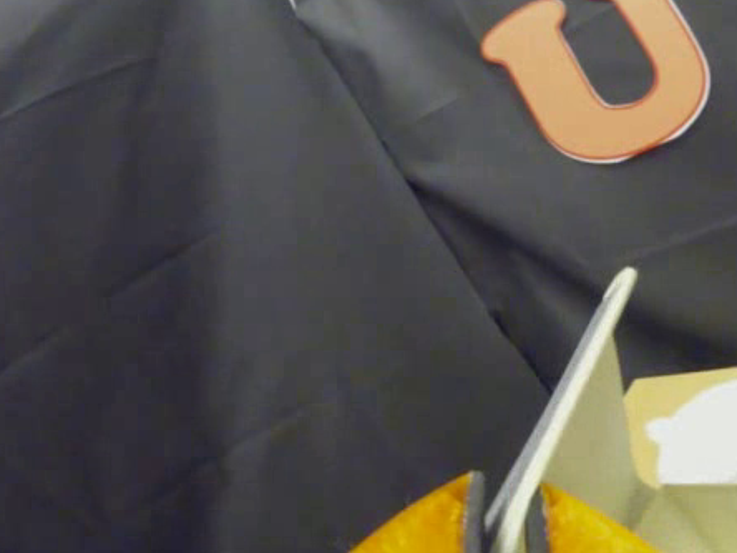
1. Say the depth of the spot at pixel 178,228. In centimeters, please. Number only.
87.0
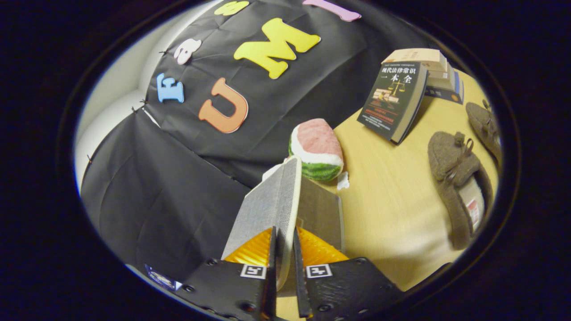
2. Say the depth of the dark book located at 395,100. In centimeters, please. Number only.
26.0
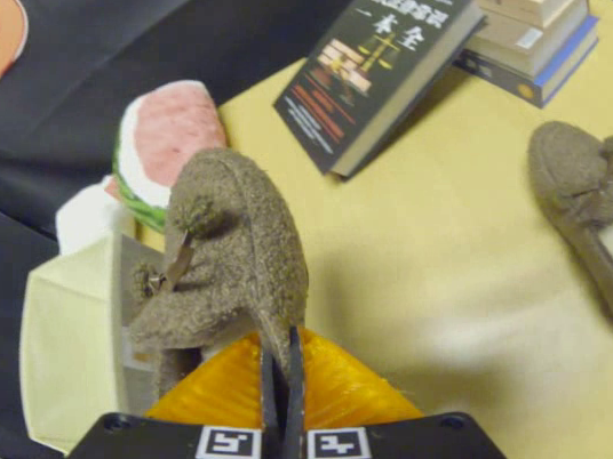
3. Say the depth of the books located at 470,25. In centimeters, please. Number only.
29.9
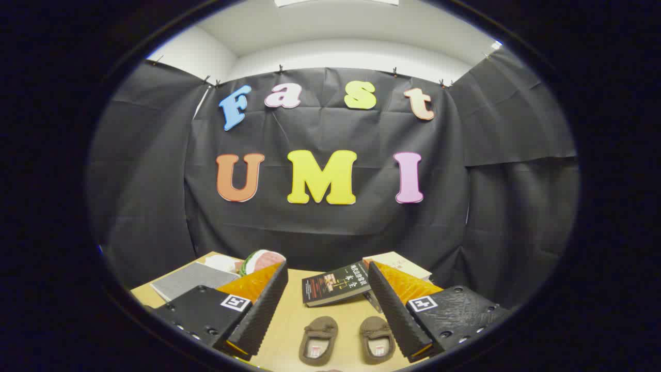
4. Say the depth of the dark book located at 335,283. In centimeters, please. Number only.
50.1
